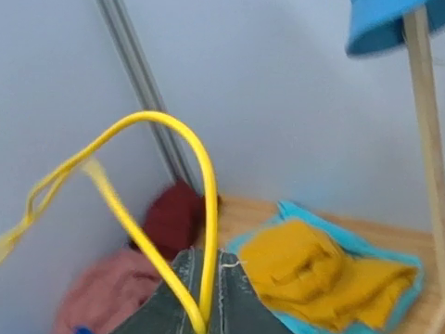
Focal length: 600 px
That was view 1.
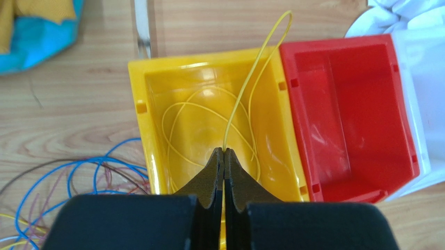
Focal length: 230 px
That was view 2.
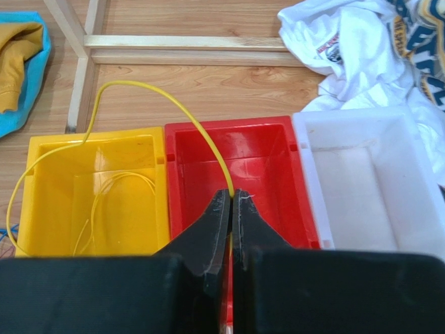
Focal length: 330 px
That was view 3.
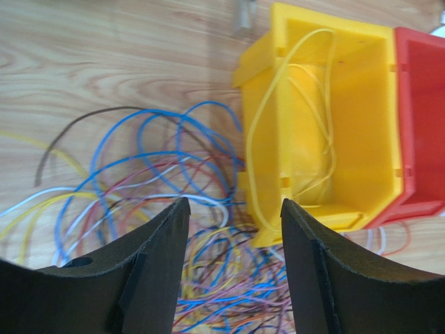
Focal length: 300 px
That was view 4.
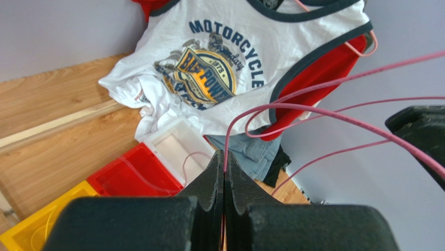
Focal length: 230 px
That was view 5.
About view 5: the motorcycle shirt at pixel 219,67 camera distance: 510 millimeters
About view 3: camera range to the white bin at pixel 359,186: 365 millimeters
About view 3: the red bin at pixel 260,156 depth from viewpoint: 371 millimeters
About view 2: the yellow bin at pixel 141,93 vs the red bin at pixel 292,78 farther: The red bin
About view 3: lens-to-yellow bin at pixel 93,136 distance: 297 millimeters
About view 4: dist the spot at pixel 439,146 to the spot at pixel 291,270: 298 millimeters
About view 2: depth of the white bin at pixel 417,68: 289 millimeters
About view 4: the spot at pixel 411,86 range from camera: 344 millimeters
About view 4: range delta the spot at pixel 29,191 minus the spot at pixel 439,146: -98 millimeters
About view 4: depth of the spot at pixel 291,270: 120 millimeters
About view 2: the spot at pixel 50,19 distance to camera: 175 millimeters
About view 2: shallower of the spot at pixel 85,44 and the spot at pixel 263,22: The spot at pixel 85,44
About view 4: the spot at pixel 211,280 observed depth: 264 millimeters
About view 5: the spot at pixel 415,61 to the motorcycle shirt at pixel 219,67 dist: 411 millimeters
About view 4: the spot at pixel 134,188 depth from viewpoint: 246 millimeters
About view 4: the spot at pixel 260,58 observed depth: 225 millimeters
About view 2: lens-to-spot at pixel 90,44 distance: 224 millimeters
